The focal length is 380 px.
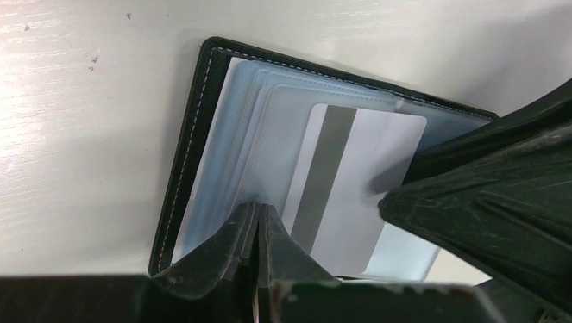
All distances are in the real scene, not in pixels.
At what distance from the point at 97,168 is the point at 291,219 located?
0.078 meters

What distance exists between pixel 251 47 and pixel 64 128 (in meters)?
0.068

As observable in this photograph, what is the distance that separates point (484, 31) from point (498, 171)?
0.075 metres

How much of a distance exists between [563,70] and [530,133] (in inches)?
3.43

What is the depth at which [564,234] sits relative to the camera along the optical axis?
0.439ft

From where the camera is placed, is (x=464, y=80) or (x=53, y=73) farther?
(x=464, y=80)

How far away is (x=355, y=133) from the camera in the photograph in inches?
5.88

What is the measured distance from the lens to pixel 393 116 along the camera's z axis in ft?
0.497

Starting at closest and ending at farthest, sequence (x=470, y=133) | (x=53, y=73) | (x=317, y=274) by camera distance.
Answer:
(x=317, y=274), (x=53, y=73), (x=470, y=133)

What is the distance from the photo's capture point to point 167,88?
0.416 ft

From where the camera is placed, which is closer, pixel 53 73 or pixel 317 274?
pixel 317 274

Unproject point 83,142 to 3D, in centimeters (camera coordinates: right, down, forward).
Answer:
(-6.8, -0.6, 12.3)

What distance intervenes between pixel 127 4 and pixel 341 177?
0.100 metres

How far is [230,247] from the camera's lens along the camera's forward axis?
3.71 inches

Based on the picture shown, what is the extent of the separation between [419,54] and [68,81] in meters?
0.136

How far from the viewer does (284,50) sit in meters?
0.138

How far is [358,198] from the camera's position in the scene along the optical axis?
16.6 centimetres

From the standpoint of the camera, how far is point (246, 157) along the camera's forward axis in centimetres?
13.9

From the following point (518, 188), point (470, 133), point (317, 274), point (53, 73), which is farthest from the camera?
point (470, 133)

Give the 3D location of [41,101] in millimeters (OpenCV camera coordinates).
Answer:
(-76, -19, 113)

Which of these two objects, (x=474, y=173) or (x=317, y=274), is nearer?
(x=317, y=274)

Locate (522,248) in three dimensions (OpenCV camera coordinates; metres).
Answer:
(0.087, 0.032, 0.140)

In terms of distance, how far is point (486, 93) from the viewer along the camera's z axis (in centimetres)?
19.0
